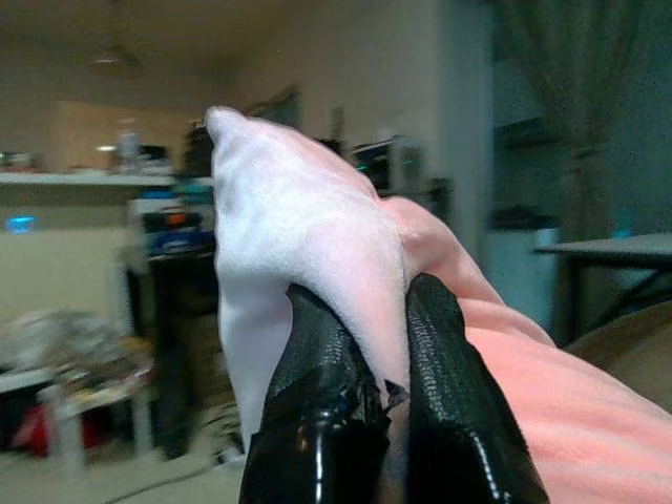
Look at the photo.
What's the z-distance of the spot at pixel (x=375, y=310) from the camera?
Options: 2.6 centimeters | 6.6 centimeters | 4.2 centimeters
6.6 centimeters

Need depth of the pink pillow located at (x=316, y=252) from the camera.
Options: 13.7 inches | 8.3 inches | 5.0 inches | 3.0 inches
3.0 inches

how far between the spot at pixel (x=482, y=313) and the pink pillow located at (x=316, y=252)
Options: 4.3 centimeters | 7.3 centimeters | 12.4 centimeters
7.3 centimeters

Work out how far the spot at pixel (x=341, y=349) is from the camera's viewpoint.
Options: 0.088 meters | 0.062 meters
0.062 meters

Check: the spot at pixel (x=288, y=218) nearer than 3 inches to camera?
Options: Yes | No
No

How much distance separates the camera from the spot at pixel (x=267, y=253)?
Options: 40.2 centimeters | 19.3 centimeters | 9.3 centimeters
9.3 centimeters

